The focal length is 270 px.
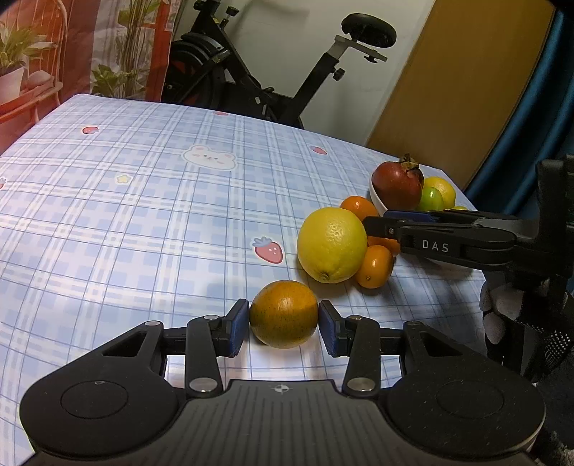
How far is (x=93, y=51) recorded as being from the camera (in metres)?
0.516

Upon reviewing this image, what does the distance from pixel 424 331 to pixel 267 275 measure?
14.0 centimetres

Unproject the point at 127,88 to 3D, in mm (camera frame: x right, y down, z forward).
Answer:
(-582, -575, 760)

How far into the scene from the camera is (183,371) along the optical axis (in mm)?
134

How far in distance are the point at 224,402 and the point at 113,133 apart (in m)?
0.361

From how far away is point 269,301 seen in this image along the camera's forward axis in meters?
0.139

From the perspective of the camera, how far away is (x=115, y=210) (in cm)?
20.2

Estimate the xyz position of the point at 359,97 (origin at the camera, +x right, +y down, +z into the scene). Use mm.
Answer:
(371, -695, 1122)

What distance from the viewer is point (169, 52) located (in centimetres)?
90.0

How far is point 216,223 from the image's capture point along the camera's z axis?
230 millimetres

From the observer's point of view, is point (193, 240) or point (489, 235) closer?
point (489, 235)

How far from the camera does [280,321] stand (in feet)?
0.441

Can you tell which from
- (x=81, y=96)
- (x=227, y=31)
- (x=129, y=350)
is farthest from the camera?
(x=227, y=31)

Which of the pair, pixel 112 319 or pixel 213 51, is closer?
pixel 112 319

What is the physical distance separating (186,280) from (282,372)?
92mm

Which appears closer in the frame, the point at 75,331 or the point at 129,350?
the point at 129,350

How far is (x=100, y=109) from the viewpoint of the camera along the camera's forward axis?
32.5 cm

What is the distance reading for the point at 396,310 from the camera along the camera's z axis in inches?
8.74

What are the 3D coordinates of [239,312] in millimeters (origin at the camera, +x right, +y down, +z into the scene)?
(-21, 35, 127)

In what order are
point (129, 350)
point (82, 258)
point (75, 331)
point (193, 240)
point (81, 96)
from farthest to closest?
point (81, 96), point (193, 240), point (82, 258), point (75, 331), point (129, 350)

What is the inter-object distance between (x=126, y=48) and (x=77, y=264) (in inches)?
36.45

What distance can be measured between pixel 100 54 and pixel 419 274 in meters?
1.019

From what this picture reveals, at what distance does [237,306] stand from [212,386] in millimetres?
78
